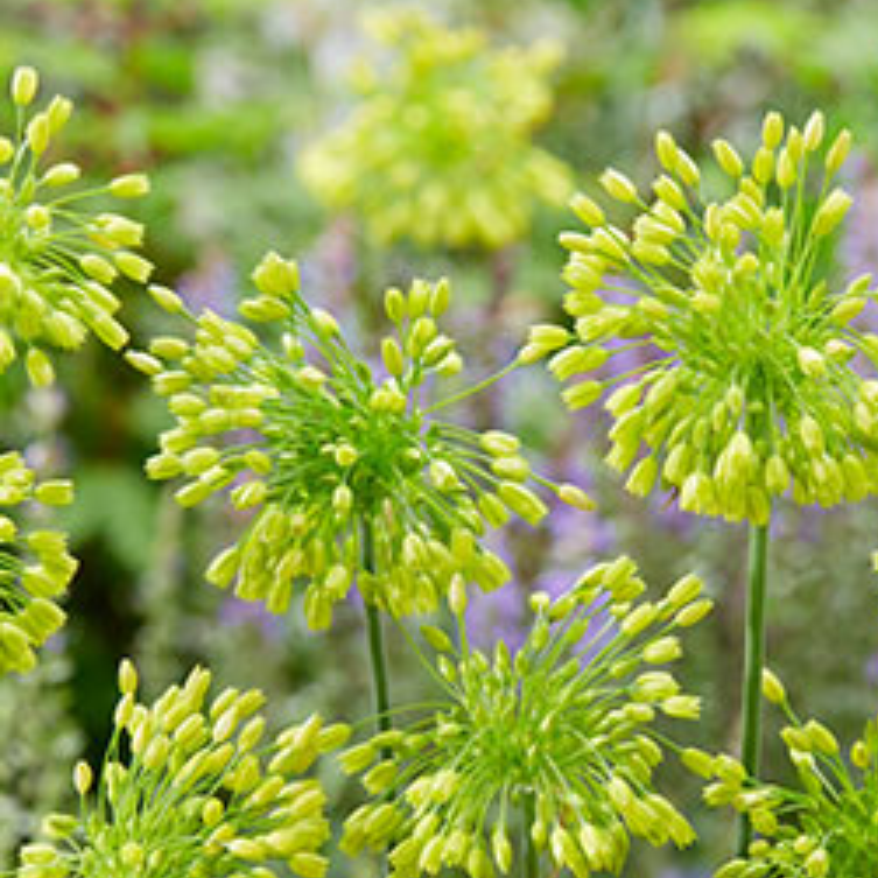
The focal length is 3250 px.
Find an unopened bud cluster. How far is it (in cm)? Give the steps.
Pixel: (736, 330)
Edge pixels: (659, 138), (820, 505)
Size in pixels = √((820 − 659)² + (505 − 138)²) = 401 px
Actual size ≈ 5.4 cm
Distance from the camera = focal length × actual size ÷ size in pixels = 3250 × 5.4 ÷ 401 = 43.8 cm
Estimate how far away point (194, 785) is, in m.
0.45
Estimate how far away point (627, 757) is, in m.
0.44
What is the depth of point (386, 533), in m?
0.44
